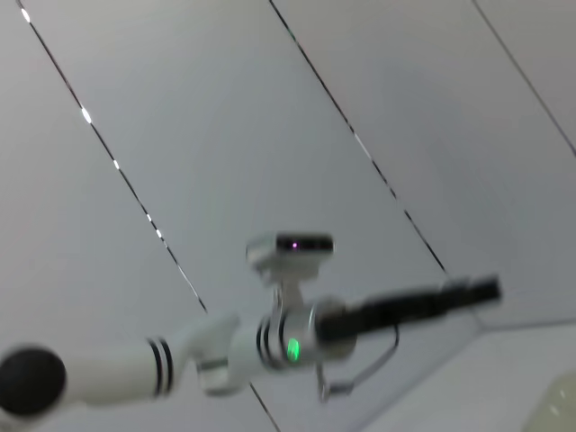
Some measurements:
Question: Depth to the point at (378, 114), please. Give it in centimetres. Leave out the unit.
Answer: 93.5

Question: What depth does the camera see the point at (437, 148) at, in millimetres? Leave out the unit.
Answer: 844

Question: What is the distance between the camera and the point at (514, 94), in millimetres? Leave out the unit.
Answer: 669

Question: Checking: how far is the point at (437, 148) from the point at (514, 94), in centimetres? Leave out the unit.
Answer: 18.6

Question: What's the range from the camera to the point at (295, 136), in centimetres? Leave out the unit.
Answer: 100.1

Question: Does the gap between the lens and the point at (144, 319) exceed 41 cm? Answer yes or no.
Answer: Yes.

